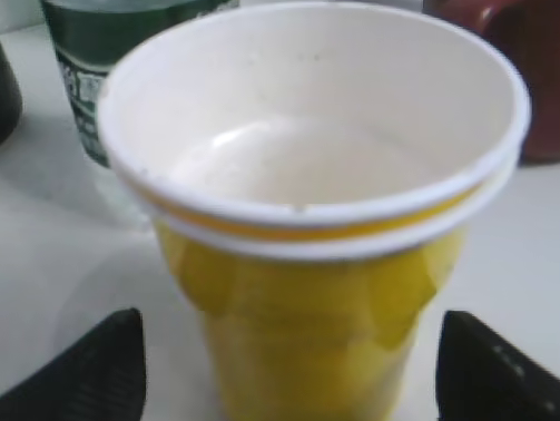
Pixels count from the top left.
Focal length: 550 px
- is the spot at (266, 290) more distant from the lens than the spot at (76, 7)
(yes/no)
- No
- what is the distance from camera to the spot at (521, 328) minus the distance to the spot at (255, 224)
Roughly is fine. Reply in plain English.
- By about 0.08m.
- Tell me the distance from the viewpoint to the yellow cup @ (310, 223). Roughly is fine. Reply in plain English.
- Maybe 0.07m.
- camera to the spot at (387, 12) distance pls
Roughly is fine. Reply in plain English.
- Estimated at 0.12m.
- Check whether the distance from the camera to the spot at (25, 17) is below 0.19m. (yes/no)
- No
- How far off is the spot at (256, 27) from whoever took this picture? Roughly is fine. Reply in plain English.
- Looks like 0.12m.
